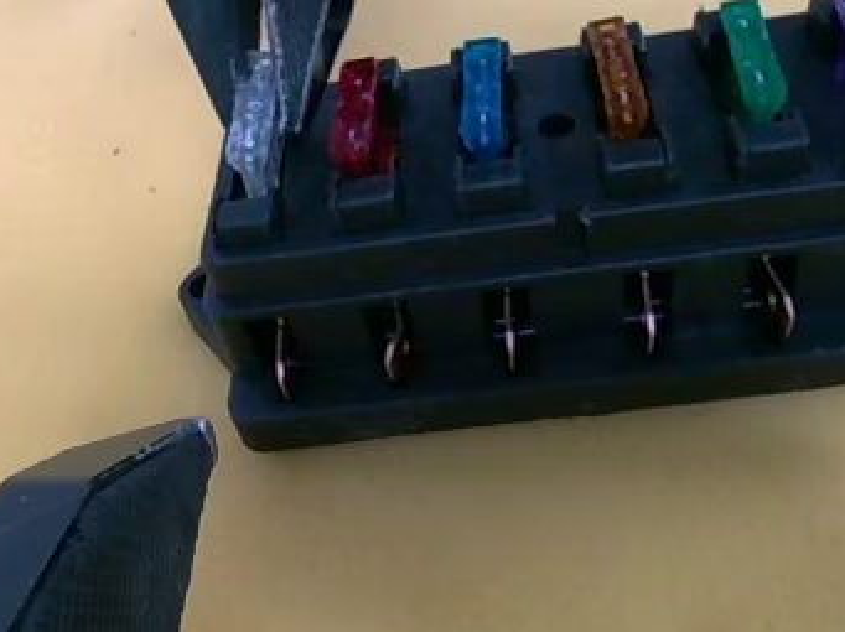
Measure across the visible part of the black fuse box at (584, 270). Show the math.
True span ~ 5.0 cm
Edge pixels: (559, 50), (601, 412)
Span in the image = sqrt((601 - 559)**2 + (412 - 50)**2) = 364 px
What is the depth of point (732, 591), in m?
0.116
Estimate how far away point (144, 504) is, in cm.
8.4
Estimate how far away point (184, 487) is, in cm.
9.4
